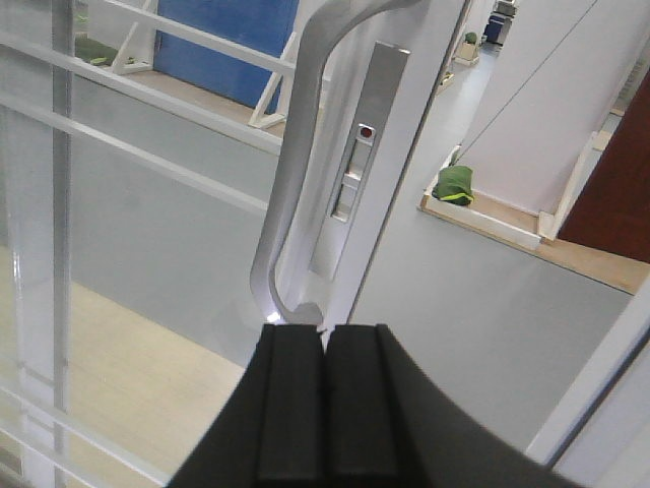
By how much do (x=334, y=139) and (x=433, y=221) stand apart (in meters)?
2.23

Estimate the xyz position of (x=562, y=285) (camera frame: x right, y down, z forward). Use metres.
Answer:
(1.096, 0.267, 2.321)

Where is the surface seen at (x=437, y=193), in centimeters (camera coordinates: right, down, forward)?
(59.6, -17.6, 263.4)

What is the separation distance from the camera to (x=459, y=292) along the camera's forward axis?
205.5cm

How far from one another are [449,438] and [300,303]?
42.0 centimetres

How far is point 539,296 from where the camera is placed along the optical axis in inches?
86.30

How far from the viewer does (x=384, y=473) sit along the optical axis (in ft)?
0.24

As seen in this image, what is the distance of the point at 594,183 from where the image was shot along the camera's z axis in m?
2.60

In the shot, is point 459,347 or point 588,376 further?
point 459,347

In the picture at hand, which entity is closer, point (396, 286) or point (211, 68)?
point (211, 68)

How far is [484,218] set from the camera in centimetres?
256.1

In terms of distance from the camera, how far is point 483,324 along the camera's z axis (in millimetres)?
1904

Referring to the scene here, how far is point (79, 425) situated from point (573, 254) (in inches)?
97.88

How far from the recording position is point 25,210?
582mm

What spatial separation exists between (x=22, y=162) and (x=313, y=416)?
582 mm

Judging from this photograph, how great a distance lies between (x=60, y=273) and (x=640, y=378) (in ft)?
2.04

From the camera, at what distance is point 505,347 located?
5.979 ft

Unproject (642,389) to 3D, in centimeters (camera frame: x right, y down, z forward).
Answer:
(24.3, 12.4, 38.5)

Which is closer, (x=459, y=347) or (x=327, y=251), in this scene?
(x=327, y=251)

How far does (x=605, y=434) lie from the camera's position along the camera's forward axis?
410mm

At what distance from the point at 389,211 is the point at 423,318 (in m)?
1.48

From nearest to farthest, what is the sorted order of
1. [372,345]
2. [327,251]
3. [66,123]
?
[372,345]
[327,251]
[66,123]

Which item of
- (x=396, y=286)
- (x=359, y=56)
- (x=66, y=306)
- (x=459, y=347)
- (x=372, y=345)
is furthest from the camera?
(x=396, y=286)
